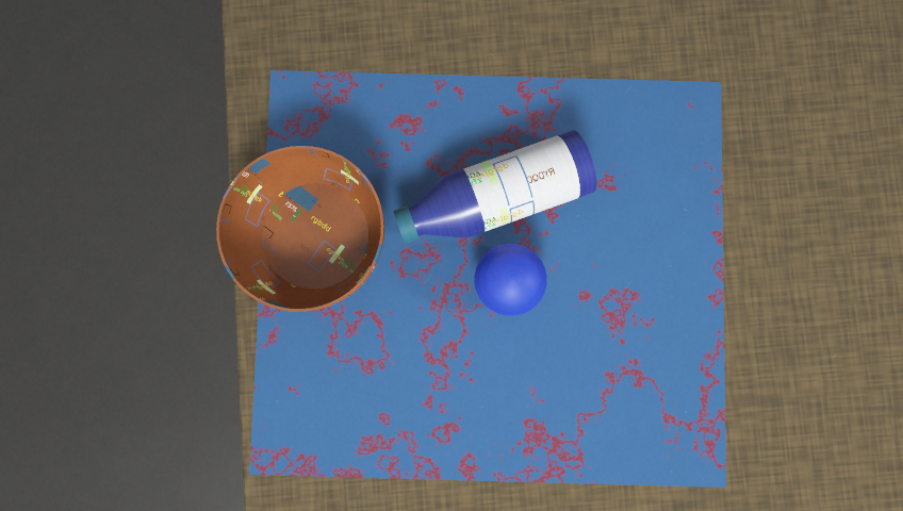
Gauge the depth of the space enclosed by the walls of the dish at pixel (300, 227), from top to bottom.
2.1 inches.
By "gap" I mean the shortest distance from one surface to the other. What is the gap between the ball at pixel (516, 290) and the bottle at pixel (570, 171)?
0.6 inches.
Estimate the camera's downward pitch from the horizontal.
85 deg.
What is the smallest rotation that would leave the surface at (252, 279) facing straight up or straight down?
74 deg.
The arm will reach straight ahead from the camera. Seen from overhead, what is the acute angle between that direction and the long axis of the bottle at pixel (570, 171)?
69 deg.
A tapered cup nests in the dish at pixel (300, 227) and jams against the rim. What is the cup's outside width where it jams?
5.1 inches.
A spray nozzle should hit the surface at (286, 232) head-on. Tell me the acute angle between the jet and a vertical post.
0 deg.
